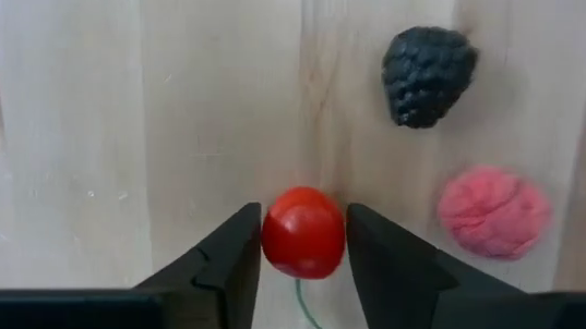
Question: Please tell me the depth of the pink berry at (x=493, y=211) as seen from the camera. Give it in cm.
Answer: 9.5

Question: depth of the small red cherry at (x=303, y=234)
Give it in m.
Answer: 0.095

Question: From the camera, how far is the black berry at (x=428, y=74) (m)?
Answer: 0.090

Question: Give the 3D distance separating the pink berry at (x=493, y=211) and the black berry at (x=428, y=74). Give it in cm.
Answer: 4.0

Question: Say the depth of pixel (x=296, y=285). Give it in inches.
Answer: 4.7

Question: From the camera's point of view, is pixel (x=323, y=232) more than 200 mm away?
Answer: nope

